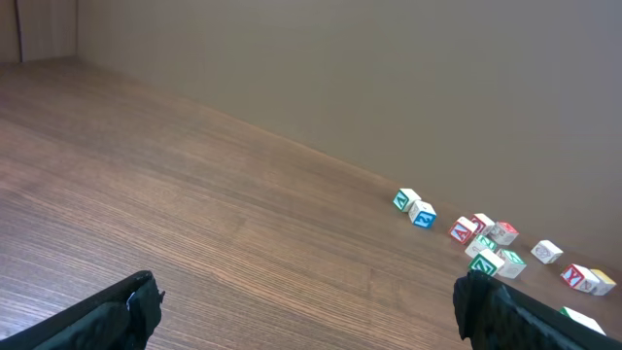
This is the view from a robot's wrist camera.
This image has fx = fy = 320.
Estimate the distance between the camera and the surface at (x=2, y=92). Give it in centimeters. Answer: 43.2 cm
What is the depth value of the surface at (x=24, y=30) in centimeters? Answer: 51.9 cm
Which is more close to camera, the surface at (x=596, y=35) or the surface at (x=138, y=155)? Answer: the surface at (x=138, y=155)
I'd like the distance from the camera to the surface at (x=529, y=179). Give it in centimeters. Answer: 60.5 cm
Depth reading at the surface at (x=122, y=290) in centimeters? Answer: 7.9 cm
